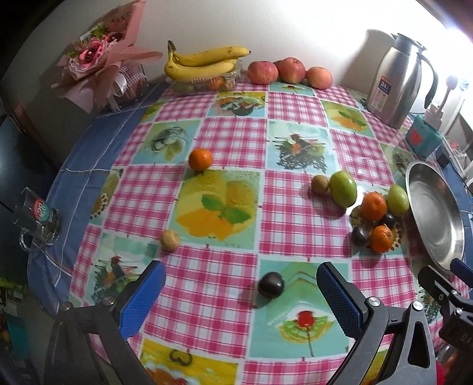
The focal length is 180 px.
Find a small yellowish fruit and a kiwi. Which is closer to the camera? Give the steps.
Small yellowish fruit: pixel (170, 239), depth ~ 20.0 cm
Kiwi: pixel (320, 184), depth ~ 22.4 cm
Comparison: 20.0 < 22.4
Closer: small yellowish fruit
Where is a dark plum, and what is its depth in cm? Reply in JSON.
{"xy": [270, 284], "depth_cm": 17.0}
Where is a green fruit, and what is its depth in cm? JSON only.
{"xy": [343, 188], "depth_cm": 20.4}
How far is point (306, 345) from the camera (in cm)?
14.7
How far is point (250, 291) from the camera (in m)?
0.186
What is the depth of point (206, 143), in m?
0.295
